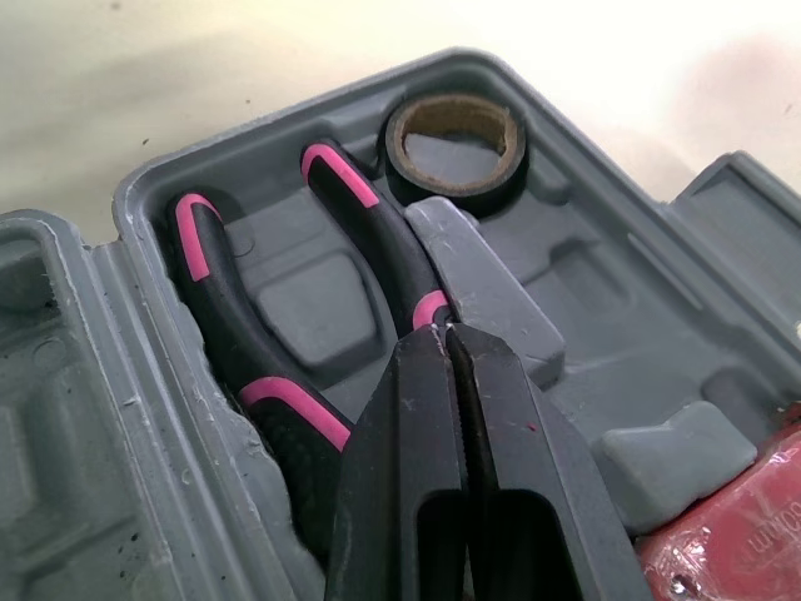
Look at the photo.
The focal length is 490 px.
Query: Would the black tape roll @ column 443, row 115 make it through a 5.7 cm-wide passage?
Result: Yes.
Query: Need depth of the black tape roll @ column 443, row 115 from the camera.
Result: 15.0 cm.
